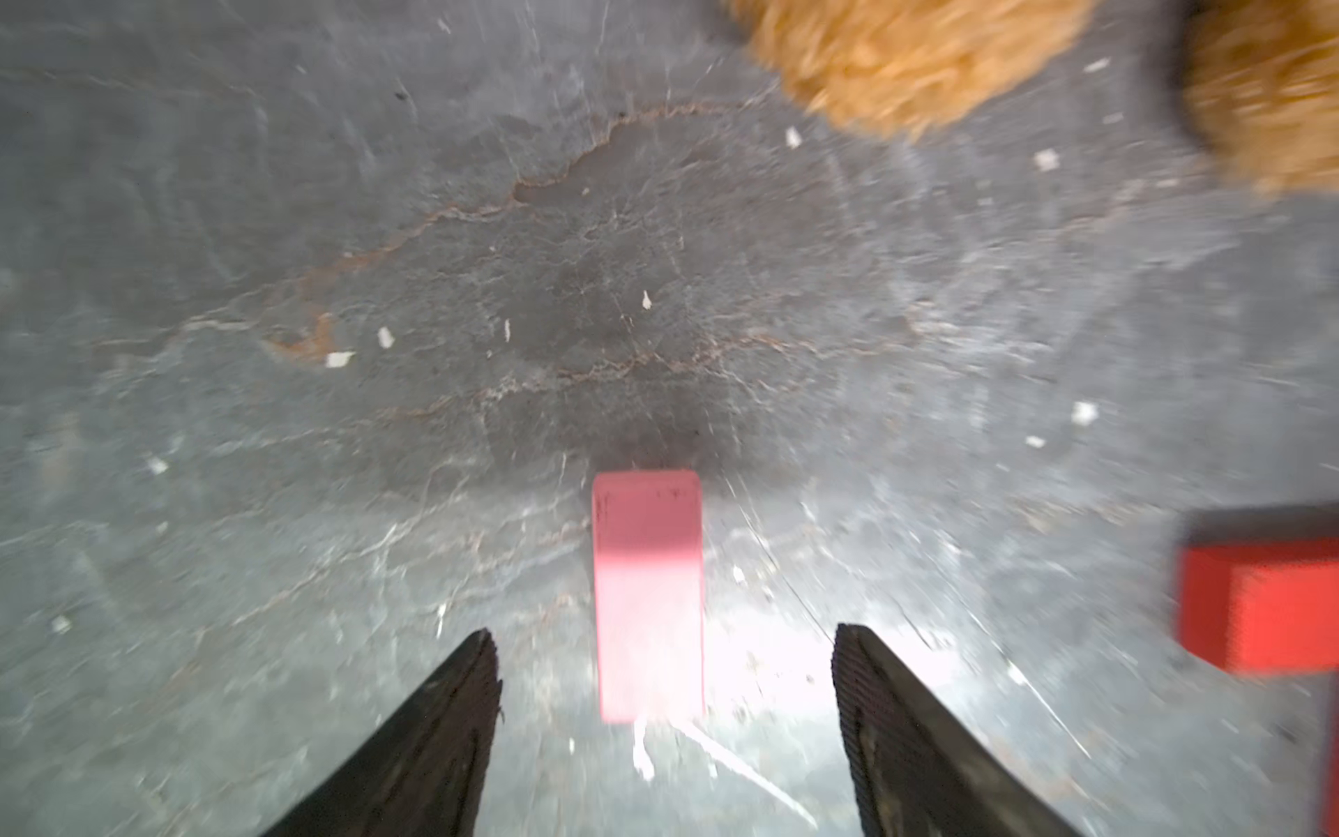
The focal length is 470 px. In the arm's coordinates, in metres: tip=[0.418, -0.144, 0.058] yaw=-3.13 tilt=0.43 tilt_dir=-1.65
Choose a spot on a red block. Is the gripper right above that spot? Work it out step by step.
Red block: at (648, 503)
Spot straight below the gripper: (664, 603)
Offset right in the picture ≈ -0.004 m
Offset up in the picture ≈ 0.025 m
Picture right, in the arm's axes = (cos(yaw), sin(yaw)) = (cos(-3.13), sin(-3.13)) = (-1.000, -0.012)
Picture up, in the arm's axes = (-sin(yaw), cos(yaw)) = (0.012, -1.000)
Move = offset right · picture right + offset up · picture up = -0.004 · (-1.000, -0.012) + 0.025 · (0.012, -1.000) = (0.004, -0.025) m
Goal = tip + move = (0.418, -0.144) + (0.004, -0.025) = (0.422, -0.169) m
Distance to move = √(0.004² + (-0.025)²) = 0.025 m
Lined up (within 0.02 m)? 0.025 ≥ 0.02, so no
